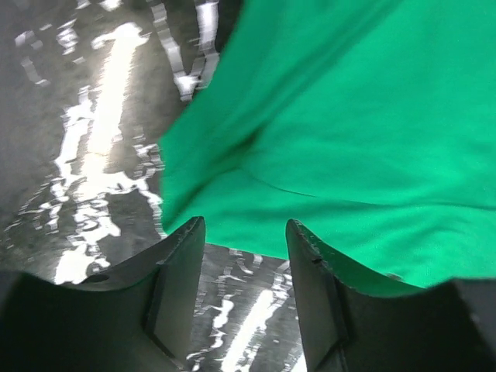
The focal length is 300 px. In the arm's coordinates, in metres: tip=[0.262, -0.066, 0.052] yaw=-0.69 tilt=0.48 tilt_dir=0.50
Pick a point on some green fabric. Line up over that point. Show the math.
Green fabric: pixel (343, 119)
Where the gripper would land: (235, 199)
Offset right in the picture ≈ 0.063 m
Offset up in the picture ≈ 0.046 m
Picture right, in the arm's axes = (cos(yaw), sin(yaw)) = (cos(-0.69), sin(-0.69)) = (0.771, -0.637)
Picture up, in the arm's axes = (-sin(yaw), cos(yaw)) = (0.637, 0.771)
Move = offset right × picture right + offset up × picture up = 0.063 × (0.771, -0.637) + 0.046 × (0.637, 0.771) = (0.078, -0.005) m
New position = tip + move = (0.262, -0.066) + (0.078, -0.005) = (0.340, -0.071) m
Distance to move = √(0.078² + (-0.005)²) = 0.078 m
Lined up before moving (within 0.02 m)? 0.078 ≥ 0.02, so no
